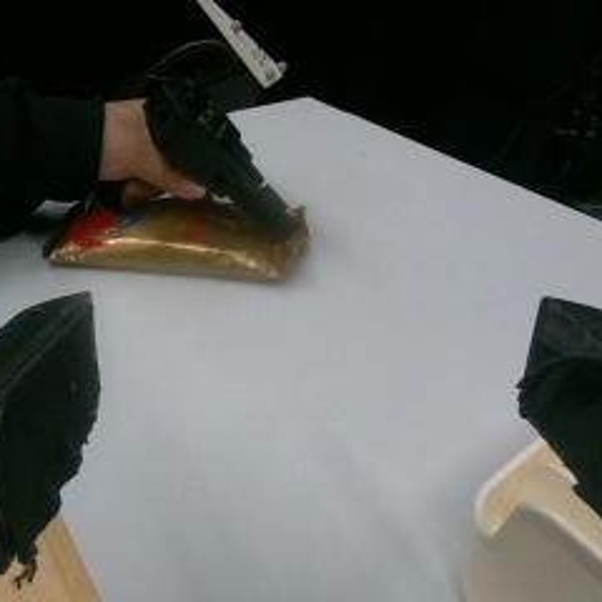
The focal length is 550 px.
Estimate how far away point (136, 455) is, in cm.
27.3
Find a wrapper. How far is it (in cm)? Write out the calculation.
Pixel: (176, 237)
Opposite edges: (60, 229), (307, 245)
Size in the image = √((307 - 60)² + (245 - 229)²) = 248 px
Physical size ≈ 18.6 cm
Depth = focal length · physical size / size in the image = 550 · 18.6 / 248 = 41.2 cm
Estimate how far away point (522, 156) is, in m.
1.53
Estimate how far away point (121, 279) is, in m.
0.39
